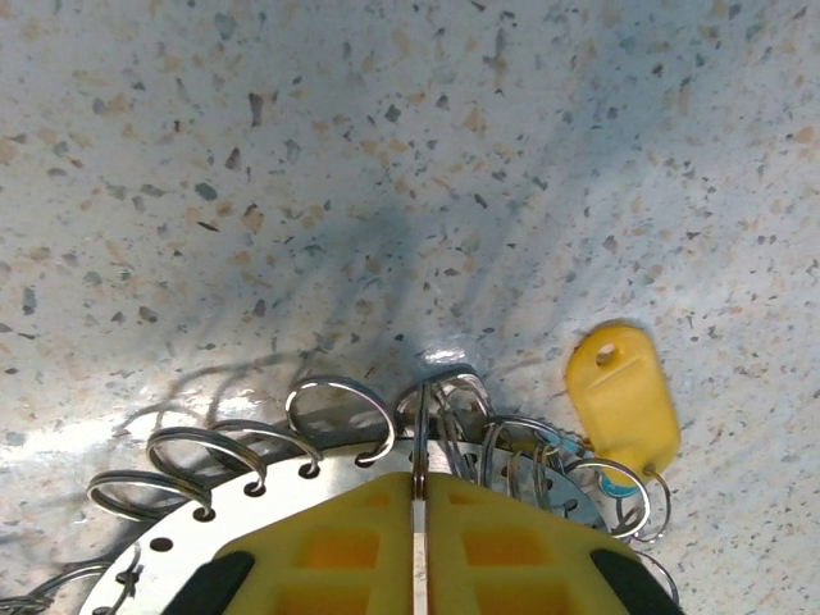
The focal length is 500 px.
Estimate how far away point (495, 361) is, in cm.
10.8
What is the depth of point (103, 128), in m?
0.074
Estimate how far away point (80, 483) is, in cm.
9.8
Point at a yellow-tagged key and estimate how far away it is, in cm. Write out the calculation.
Location: (616, 383)
Edges: (581, 419), (666, 386)
Size in pixels = sqrt((666 - 581)^2 + (419 - 386)^2) = 91 px
Real size: about 2.2 cm
Distance from the camera = focal length * real size / size in pixels = 500 * 2.2 / 91 = 12.1 cm
